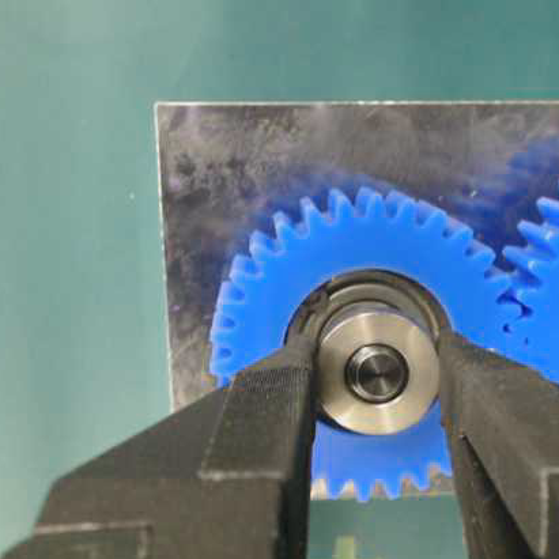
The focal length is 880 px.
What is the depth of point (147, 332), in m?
0.237
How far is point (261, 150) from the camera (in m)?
0.205
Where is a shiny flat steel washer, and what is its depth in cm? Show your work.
Position in the image: (373, 371)
Endpoints: (378, 310), (378, 434)
Apparent size = 434 - 310 = 124 px
True size: about 2.3 cm
Distance = focal length * true size / apparent size = 880 * 2.3 / 124 = 16.3 cm
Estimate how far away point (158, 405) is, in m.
0.243
